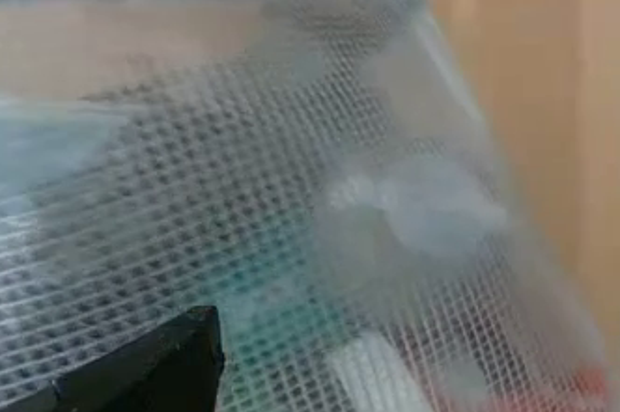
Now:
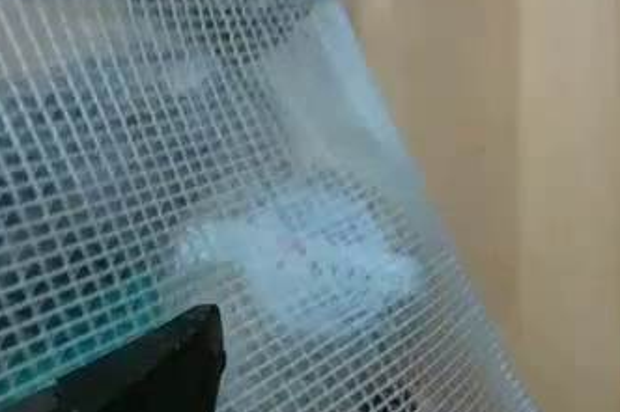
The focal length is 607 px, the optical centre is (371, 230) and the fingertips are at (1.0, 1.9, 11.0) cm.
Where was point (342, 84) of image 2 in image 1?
[441, 75]
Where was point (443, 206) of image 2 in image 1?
[519, 167]
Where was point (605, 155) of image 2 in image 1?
out of view
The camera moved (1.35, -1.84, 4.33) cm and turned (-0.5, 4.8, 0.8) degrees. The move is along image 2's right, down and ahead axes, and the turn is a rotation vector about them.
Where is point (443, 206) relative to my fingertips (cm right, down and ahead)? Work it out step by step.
Same point in image 1: (519, 167)
Lens distortion: small
With the camera's turn undone = (519, 167) rotated by (0.5, -4.8, -0.8) degrees = (465, 161)
Parallax in y = 161 - 206 = -45 px
Pixels from centre = 161 - 230 = -69 px
Depth = (focal length * move down - pixels from centre * move ahead) / parallax = (607 * (-1.84) - (-69) * 4.33) / (-45) = (-1116.88 - (-298.77)) / (-45) = -818.11 / (-45) = 18.2 cm
Right of the camera = (x - centre x) * depth / focal length = (443 - 371) * 18.2 / 607 = 2.2 cm
Down from the camera = (y - centre y) * depth / focal length = (206 - 230) * 18.2 / 607 = -0.7 cm
Offset = (right, down, depth) - fingertips = (2.2, -0.7, 18.2) - (1.0, 1.9, 11.0) = (1.2, -2.6, 7.2) cm
Between the fingers? no
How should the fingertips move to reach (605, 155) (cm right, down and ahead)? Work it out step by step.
Same point in image 1: out of view, so can't triangulate
Depth by eye ~ 20.0 cm
Right of the camera = (x - centre x) * depth / focal length = (605 - 371) * 20.0 / 607 = 7.7 cm
Down from the camera = (y - centre y) * depth / focal length = (155 - 230) * 20.0 / 607 = -2.5 cm
Offset = (right, down, depth) - fingertips = (7.7, -2.5, 20.0) - (1.0, 1.9, 11.0) = (6.7, -4.4, 9.0) cm
Between the fingers? no
